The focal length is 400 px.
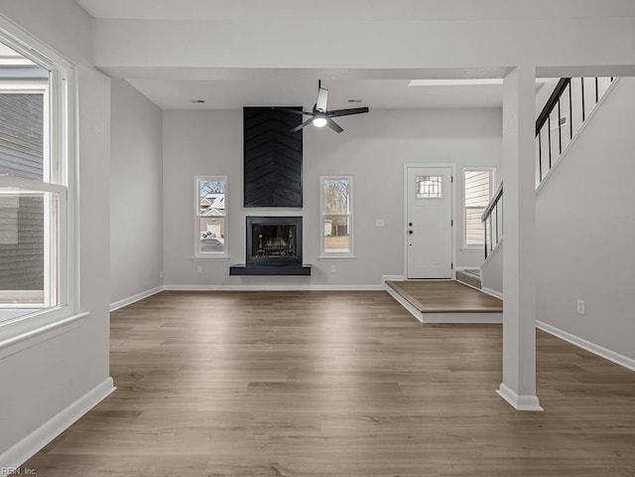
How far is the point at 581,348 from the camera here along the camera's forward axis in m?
3.80

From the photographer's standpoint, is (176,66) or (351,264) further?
(351,264)

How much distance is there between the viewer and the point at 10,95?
2088 millimetres

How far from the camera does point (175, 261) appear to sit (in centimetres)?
730

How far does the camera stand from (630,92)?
3.27 metres

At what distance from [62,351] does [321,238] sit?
5.32 metres

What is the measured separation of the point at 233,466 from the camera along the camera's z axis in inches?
76.7

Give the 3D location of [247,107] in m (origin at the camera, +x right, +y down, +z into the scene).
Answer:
(-1.25, -2.32, 7.14)

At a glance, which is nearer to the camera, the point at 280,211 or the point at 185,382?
the point at 185,382

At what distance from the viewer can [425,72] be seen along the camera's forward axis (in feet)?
9.12

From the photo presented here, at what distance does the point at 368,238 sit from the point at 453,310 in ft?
9.00

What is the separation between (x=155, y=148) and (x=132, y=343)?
4.04 metres

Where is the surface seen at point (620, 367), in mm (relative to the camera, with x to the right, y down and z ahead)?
(2496, 1058, 3299)

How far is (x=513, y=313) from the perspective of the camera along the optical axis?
267 cm

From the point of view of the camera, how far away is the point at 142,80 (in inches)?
228

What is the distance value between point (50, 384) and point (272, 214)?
5.29 metres

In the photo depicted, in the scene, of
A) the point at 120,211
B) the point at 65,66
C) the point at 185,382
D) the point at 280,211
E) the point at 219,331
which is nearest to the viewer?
the point at 65,66

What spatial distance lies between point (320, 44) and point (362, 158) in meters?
4.73

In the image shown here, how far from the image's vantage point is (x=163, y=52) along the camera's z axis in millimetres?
2652

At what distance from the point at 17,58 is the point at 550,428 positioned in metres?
3.59

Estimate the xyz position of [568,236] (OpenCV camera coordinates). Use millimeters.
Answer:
(2501, -25, 3998)

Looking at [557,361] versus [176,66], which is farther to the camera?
[557,361]

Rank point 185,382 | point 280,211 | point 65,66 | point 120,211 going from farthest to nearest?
point 280,211 > point 120,211 > point 185,382 > point 65,66
